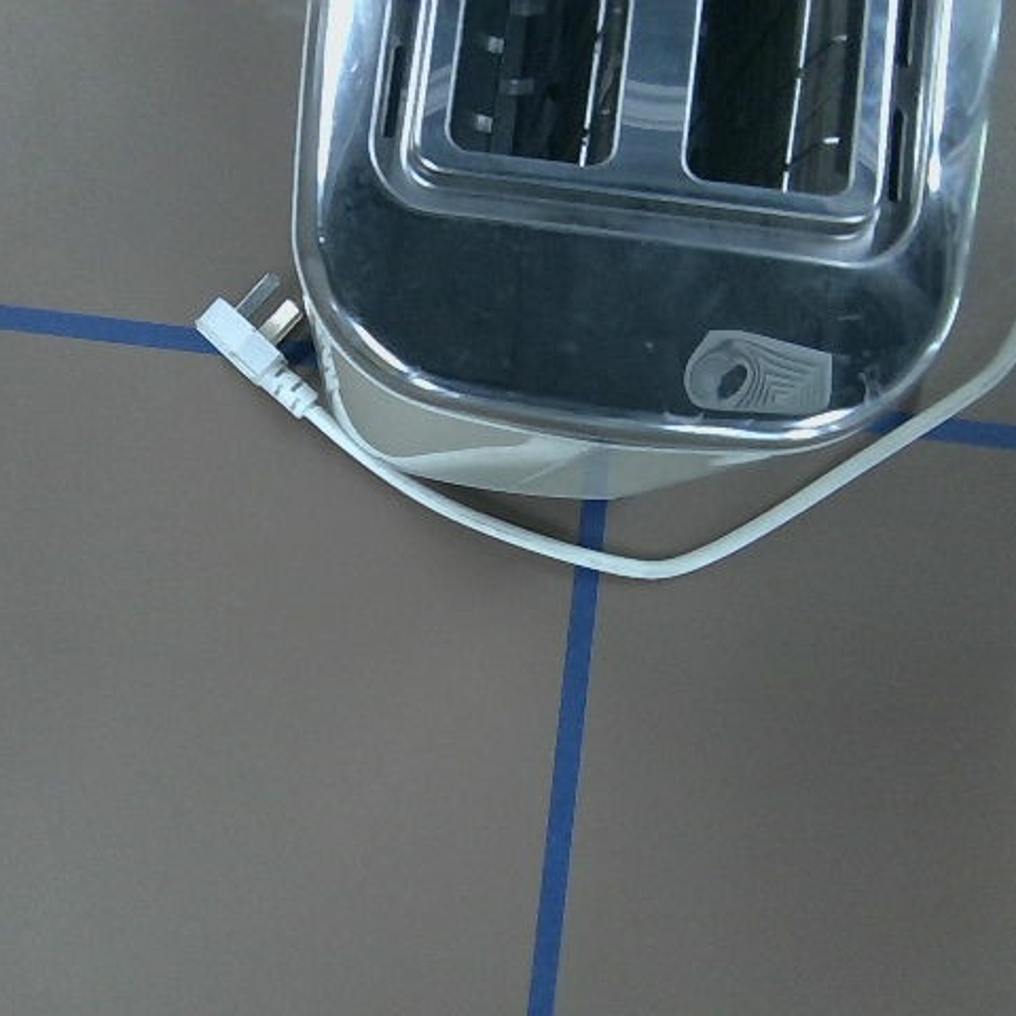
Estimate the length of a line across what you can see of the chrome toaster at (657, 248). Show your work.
True size ≈ 14.4 cm
Edge pixels: (297, 248), (968, 248)
Size in the image = 968 − 297 = 671 px
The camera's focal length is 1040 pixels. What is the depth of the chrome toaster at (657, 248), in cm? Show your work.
Distance = focal length × true size / size in the image = 1040 × 14.4 / 671 = 22.3 cm
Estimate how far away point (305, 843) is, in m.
0.391
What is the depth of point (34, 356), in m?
0.403
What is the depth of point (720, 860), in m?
0.395
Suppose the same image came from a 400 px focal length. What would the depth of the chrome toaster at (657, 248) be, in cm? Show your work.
Distance = focal length × true size / size in the image = 400 × 14.4 / 671 = 8.6 cm
